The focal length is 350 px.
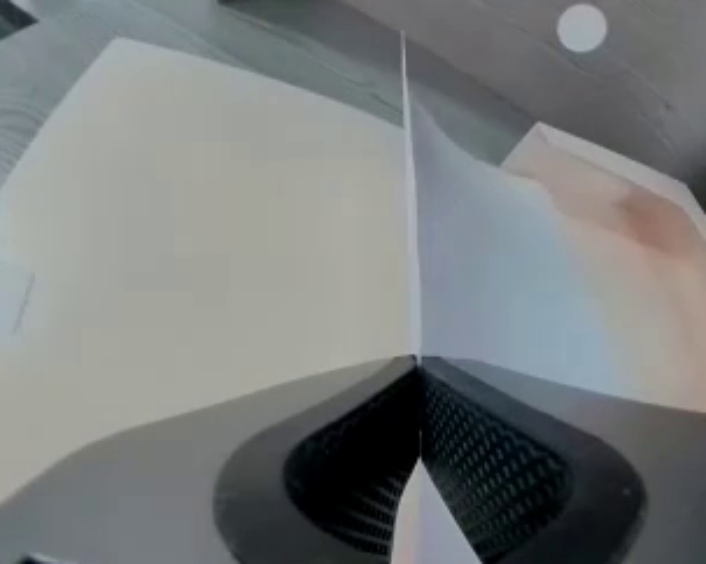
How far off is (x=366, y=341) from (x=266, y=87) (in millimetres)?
164

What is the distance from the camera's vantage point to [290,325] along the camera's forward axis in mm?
155

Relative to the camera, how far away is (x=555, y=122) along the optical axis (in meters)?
0.320

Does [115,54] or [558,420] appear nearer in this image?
[558,420]

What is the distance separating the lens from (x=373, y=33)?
299 millimetres

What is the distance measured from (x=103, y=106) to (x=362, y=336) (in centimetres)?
17.9

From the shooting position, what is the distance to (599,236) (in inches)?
10.22

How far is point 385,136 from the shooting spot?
21.8 centimetres

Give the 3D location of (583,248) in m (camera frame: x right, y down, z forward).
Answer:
(0.184, -0.019, 0.246)

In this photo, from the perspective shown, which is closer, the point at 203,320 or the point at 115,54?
the point at 203,320

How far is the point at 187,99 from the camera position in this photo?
0.581 feet

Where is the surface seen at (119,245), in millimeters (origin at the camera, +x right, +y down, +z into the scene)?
(-98, -11, 140)

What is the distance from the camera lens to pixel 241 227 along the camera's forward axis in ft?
0.534

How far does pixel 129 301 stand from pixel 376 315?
0.105m

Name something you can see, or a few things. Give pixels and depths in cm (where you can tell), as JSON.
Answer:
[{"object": "folder", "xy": [187, 238], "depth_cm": 15.2}, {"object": "sheet", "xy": [499, 262]}]

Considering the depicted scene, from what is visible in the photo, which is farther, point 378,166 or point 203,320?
point 378,166

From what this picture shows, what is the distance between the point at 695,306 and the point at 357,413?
35.9 centimetres

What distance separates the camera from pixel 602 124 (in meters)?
0.298
